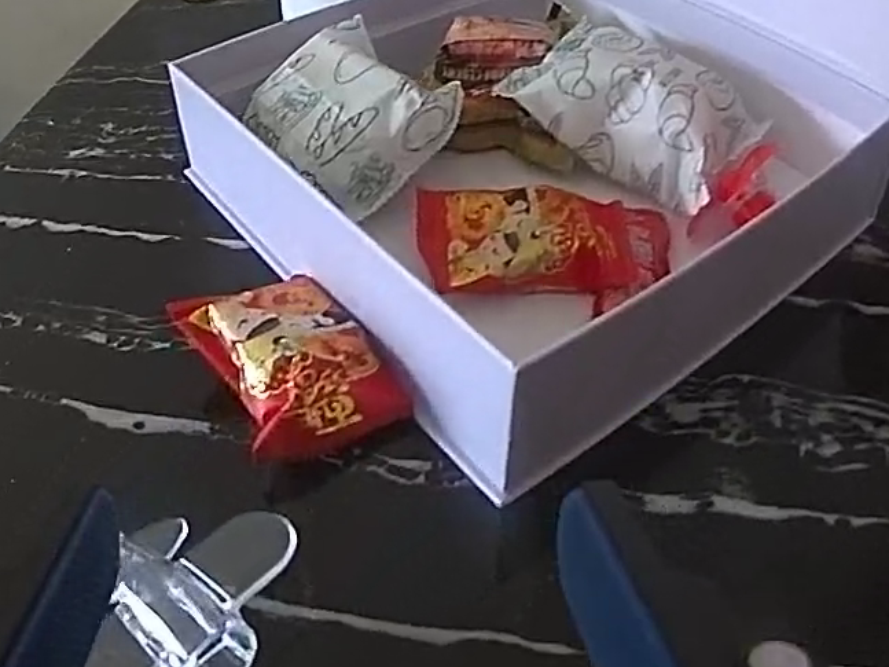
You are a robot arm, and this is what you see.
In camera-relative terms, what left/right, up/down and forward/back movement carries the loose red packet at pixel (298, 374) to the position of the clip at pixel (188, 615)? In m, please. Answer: left 0.029, then down 0.064, then back 0.039
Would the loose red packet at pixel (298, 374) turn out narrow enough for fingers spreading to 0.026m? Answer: No.
